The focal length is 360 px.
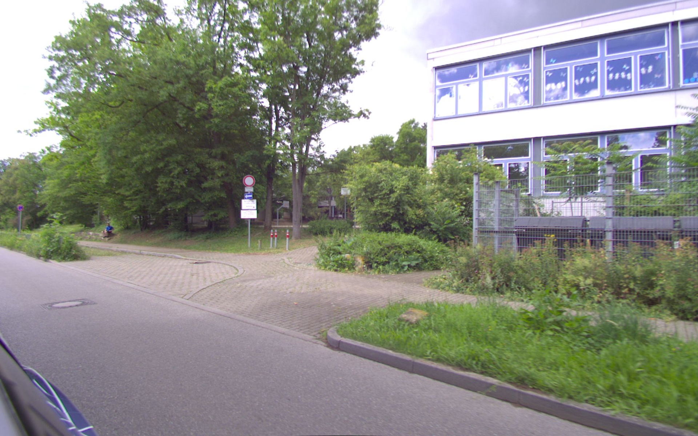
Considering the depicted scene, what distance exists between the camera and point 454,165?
519 inches

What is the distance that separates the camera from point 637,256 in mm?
5686

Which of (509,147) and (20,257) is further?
(20,257)

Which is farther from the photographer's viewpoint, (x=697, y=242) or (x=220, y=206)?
(x=220, y=206)

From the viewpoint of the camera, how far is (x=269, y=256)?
16157 mm

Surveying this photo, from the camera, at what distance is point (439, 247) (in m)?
11.1

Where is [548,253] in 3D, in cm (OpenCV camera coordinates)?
(389, 68, 690)

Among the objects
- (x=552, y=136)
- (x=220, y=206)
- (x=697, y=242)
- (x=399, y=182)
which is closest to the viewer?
(x=697, y=242)

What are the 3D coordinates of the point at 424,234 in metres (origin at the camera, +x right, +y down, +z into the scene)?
(2.63, 0.57, 11.90)

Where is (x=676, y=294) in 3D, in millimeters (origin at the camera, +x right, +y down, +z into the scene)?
(4787, 1086, 5221)

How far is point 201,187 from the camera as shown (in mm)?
24618

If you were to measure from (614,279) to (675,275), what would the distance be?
816mm

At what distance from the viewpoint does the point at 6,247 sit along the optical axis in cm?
2354

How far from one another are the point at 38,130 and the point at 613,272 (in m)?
35.4

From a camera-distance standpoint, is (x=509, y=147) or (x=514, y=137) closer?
(x=514, y=137)

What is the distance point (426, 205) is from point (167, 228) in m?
25.3

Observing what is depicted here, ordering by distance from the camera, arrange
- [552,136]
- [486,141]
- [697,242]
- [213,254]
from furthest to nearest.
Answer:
[213,254], [486,141], [552,136], [697,242]

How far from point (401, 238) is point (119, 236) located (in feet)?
96.6

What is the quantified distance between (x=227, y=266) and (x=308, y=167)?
8137 mm

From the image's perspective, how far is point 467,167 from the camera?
14978 millimetres

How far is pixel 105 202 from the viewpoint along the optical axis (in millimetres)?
30785

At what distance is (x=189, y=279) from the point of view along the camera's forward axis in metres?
10.3

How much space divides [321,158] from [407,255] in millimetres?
11664
